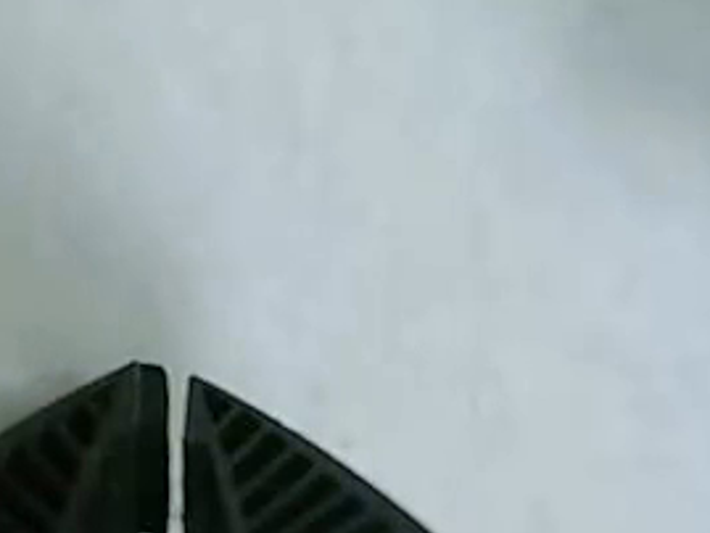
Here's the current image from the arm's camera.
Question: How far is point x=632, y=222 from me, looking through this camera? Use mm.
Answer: 140

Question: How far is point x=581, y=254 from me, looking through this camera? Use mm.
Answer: 139

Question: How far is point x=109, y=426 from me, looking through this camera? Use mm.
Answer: 115

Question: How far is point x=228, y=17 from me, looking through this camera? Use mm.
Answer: 127

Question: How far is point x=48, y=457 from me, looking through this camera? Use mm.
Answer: 112

